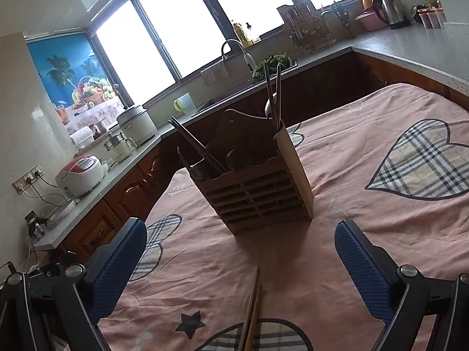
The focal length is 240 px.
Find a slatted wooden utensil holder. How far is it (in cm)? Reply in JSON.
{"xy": [265, 188], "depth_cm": 33.4}
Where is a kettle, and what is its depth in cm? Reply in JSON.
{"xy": [389, 2], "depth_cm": 99.7}
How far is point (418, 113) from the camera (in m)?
0.385
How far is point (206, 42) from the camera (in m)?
2.078
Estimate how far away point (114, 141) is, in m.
1.596
